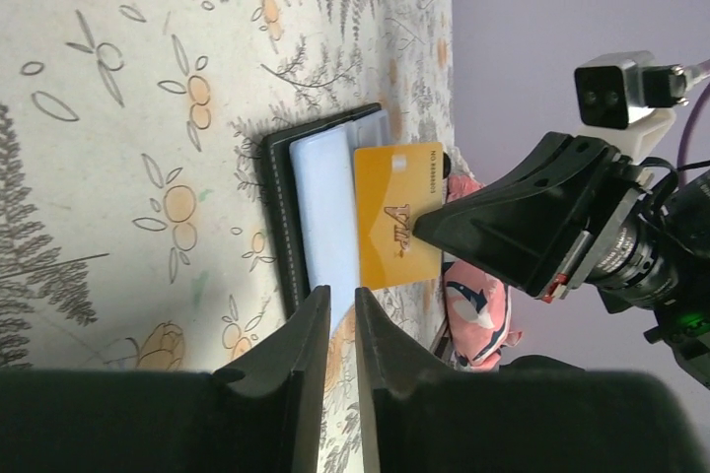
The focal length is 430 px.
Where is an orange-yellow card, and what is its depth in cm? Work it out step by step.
Pixel: (397, 171)
Edge pixels: (397, 145), (405, 283)
Span in pixels = √((405 − 397)² + (283 − 145)²) = 138 px
Real span ≈ 8.4 cm
Depth = focal length × real span / span in pixels = 430 × 8.4 / 138 = 26.2 cm
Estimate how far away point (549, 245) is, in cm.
25.6
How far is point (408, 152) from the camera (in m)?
0.239
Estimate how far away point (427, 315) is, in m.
0.472
